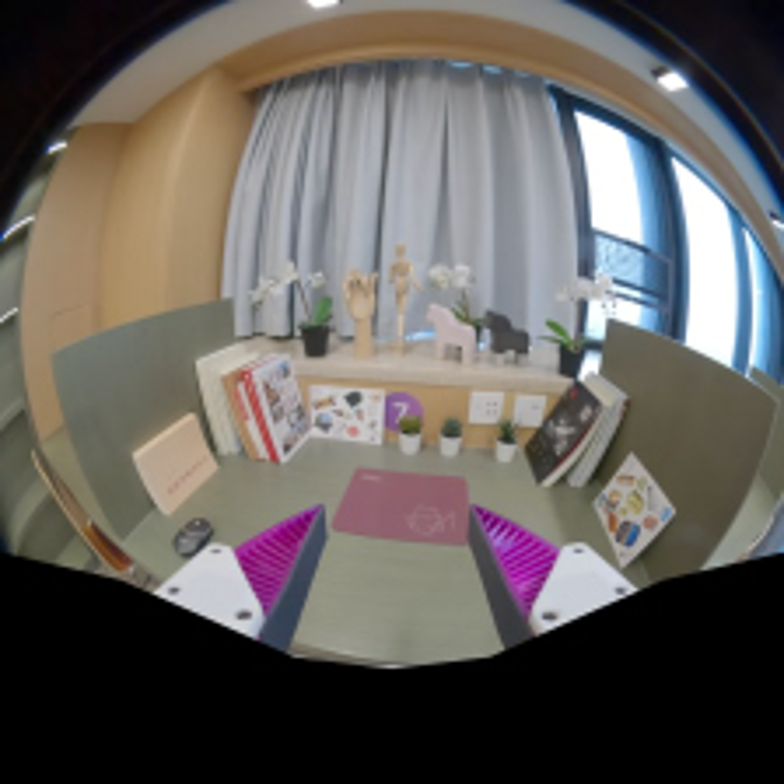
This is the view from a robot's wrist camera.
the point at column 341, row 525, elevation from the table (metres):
0.000
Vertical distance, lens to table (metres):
0.441
